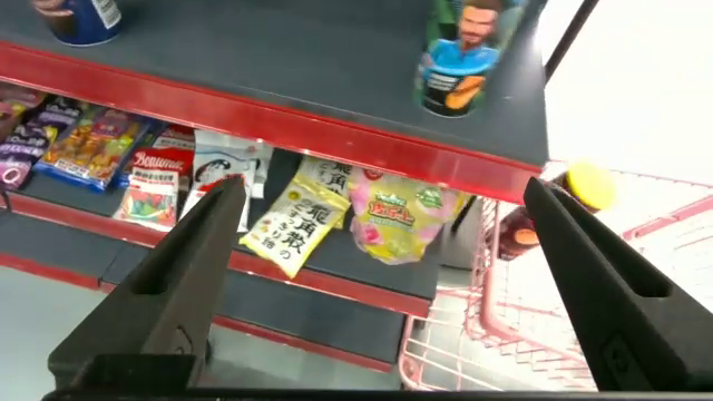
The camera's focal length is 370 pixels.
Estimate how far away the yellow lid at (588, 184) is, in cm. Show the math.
Real size ≈ 6.1 cm
Endpoints: (567, 175), (614, 195)
Size in pixels = √((614 - 567)² + (195 - 175)²) = 51 px
Depth = focal length · real size / size in pixels = 370 · 6.1 / 51 = 44.3 cm
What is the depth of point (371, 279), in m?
0.678
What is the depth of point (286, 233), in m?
0.684
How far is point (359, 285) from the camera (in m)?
0.679
